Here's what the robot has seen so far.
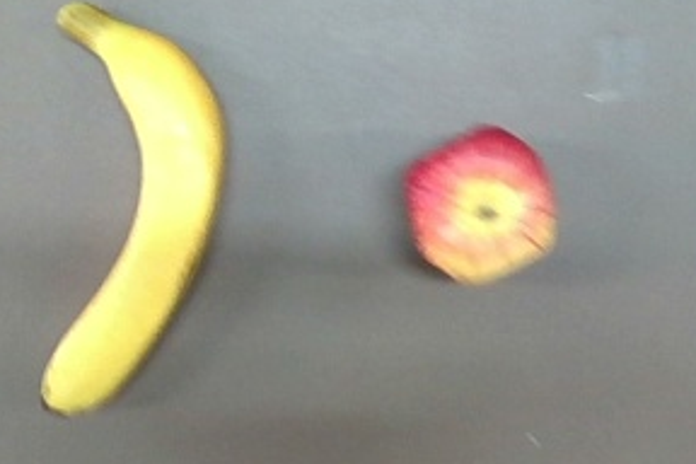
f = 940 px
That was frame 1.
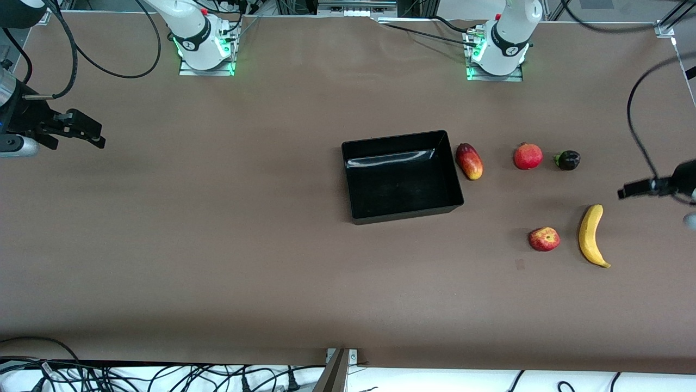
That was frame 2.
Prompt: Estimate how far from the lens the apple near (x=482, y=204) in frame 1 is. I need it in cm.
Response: ~39.9 cm.

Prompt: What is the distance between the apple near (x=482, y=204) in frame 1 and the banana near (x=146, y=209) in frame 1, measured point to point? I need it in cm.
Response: ~15.0 cm.

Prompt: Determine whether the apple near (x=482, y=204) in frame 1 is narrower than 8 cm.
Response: Yes.

